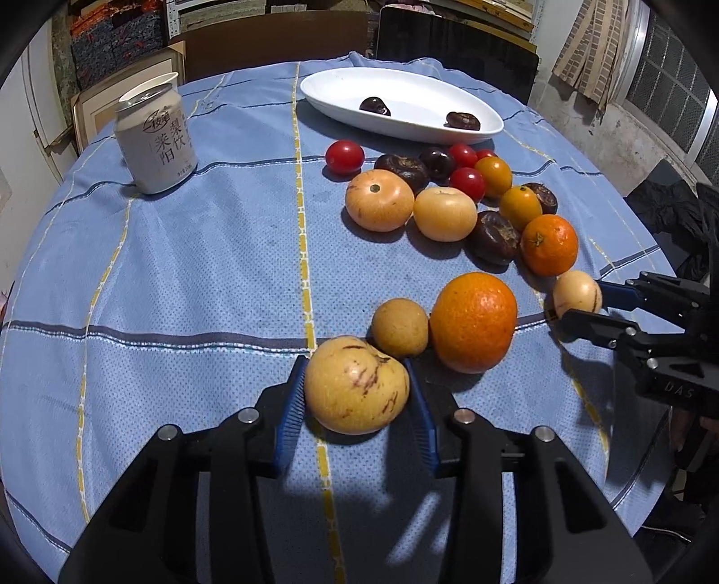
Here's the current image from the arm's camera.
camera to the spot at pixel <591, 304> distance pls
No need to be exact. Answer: Depth: 126 mm.
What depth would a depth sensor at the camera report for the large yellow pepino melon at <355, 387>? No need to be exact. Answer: That's 88 mm.
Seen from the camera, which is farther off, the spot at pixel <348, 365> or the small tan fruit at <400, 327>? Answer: The small tan fruit at <400, 327> is farther.
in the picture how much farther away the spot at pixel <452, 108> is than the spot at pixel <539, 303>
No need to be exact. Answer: Around 159 mm deeper.
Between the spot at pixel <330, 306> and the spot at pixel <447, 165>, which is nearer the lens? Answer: It's the spot at pixel <330, 306>.
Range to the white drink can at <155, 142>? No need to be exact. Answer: 147 mm from the camera.
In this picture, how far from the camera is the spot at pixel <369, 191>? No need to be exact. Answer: The spot at pixel <369, 191> sits about 160 mm away.
